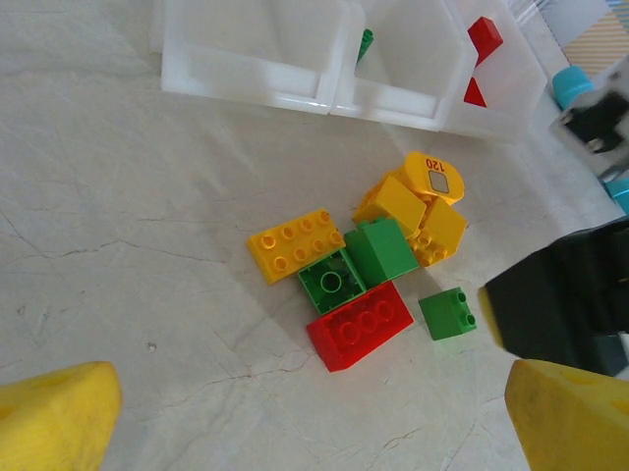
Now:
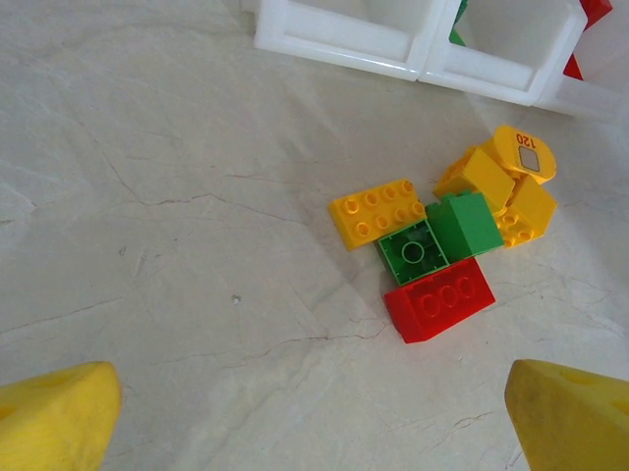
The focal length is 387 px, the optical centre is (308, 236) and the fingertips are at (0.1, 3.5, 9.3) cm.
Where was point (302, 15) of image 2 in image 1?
[207, 57]
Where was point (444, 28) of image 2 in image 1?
[349, 65]
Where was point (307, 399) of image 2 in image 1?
[231, 442]
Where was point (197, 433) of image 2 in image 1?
out of view
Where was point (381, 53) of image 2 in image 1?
[291, 90]
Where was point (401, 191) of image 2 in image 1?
[318, 222]
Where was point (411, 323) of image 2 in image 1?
[333, 352]
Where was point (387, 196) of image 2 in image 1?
[304, 228]
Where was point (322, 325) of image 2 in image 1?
[245, 363]
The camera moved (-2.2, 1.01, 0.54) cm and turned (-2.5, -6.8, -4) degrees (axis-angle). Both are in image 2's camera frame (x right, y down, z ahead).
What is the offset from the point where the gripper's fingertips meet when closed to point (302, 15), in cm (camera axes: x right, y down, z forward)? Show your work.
In image 1: (207, 57)
Lens distortion: small
With the camera's turn undone = (207, 57) rotated by (2.5, 6.8, 4) degrees = (266, 35)
Shift in x = 266 − 302 = -36 px
Pixels from centre = 266 − 308 = -42 px
Depth = (focal length × move right − pixels from centre × move ahead) ÷ shift = (387 × (-2.2) − (-42) × 0.54) ÷ (-36) = (-851.4 − (-22.68)) ÷ (-36) = -828.72 ÷ (-36) = 23.0 cm
Right of the camera ≈ -0.4 cm
Down from the camera ≈ -13.3 cm
Offset = (right, down, depth) − fingertips = (-0.4, -13.3, 23.0) − (0.1, 3.5, 9.3) = (-0.5, -16.8, 13.7) cm
Between the fingers? no
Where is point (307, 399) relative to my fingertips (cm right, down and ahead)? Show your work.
In image 1: (231, 442)
Lens distortion: small
With the camera's turn undone = (231, 442) rotated by (2.5, 6.8, 4) degrees = (266, 413)
Shift in x = 266 − 307 = -41 px
Pixels from centre = 266 − 308 = -42 px
Depth = (focal length × move right − pixels from centre × move ahead) ÷ shift = (387 × (-2.2) − (-42) × 0.54) ÷ (-41) = (-851.4 − (-22.68)) ÷ (-41) = -828.72 ÷ (-41) = 20.2 cm
Right of the camera = (x − centre x) × depth ÷ focal length = (307 − 308) × 20.2 ÷ 387 = -0.1 cm
Down from the camera = (y − centre y) × depth ÷ focal length = (399 − 236) × 20.2 ÷ 387 = 8.5 cm
Offset = (right, down, depth) − fingertips = (-0.1, 8.5, 20.2) − (0.1, 3.5, 9.3) = (-0.2, 5.0, 10.9) cm
Between the fingers? no
